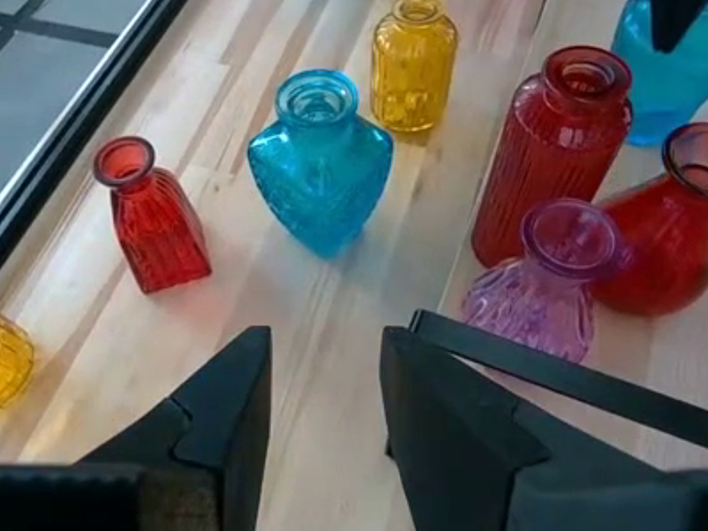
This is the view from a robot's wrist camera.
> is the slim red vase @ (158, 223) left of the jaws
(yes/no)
Yes
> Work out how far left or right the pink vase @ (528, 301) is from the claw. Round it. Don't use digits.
Right: ten centimetres
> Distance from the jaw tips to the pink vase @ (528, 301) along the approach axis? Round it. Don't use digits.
Thirteen centimetres
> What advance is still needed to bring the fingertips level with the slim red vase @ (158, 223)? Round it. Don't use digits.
Twenty-five centimetres
